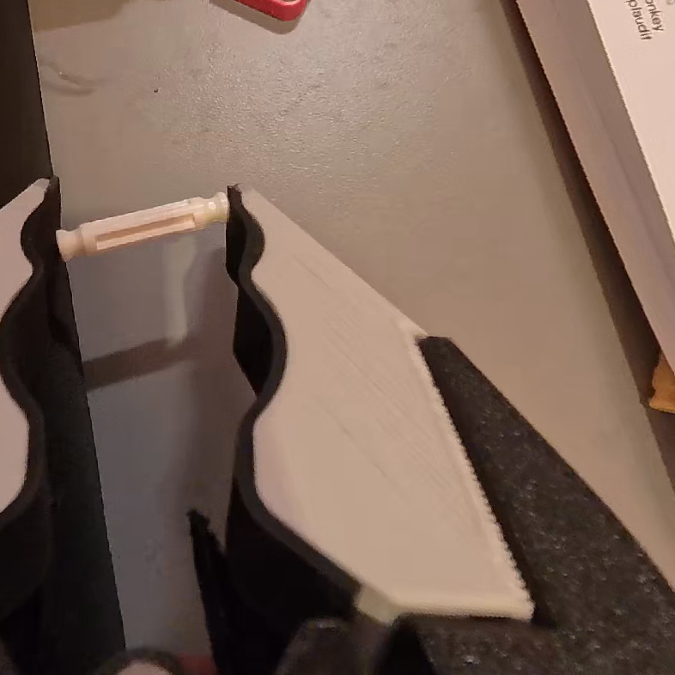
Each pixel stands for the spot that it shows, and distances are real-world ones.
What's the spatial distance between the point at 556,509 and the point at 378,96? Tell me briefly. About 12.4 centimetres.
What is the direct line distance between the point at 205,475 and the point at 451,330? Tell me briefly. Best guess: 6.6 centimetres.
How far into the scene is the point at 343,506, counting from the camera? Tell me briefly. 7.6 centimetres from the camera.
